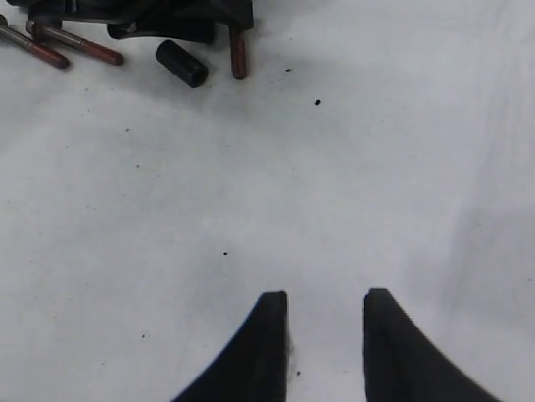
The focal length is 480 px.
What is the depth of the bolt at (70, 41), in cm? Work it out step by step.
Real size ≈ 7.4 cm
Endpoints: (26, 27), (123, 59)
Apparent size = sqrt((123 - 26)^2 + (59 - 27)^2) = 102 px
Depth = focal length * real size / apparent size = 480 * 7.4 / 102 = 34.8 cm
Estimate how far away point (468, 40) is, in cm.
32.5
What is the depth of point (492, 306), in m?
0.283
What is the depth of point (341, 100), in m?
0.325
